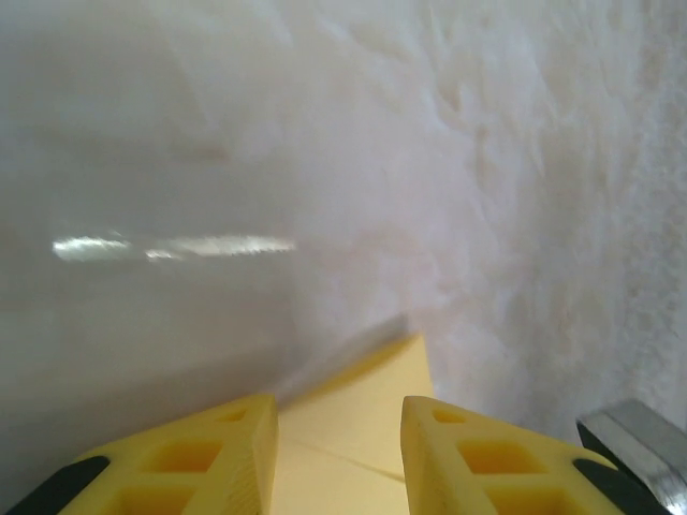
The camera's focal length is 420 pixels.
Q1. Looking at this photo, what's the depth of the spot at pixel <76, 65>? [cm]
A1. It's about 6.6cm away.

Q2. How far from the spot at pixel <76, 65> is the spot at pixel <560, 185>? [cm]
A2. Roughly 19.6cm in a straight line.

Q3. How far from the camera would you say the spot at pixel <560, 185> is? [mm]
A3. Approximately 196mm.

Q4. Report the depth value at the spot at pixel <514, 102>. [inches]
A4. The depth is 6.3in.

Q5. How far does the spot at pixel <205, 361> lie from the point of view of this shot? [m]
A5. About 0.086m.

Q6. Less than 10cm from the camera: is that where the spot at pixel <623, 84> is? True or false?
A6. false

